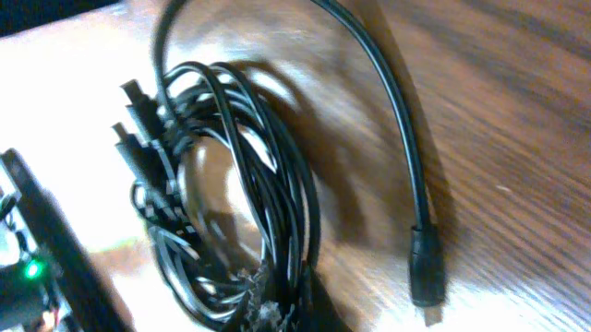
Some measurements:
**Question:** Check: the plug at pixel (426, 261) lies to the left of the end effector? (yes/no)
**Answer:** no

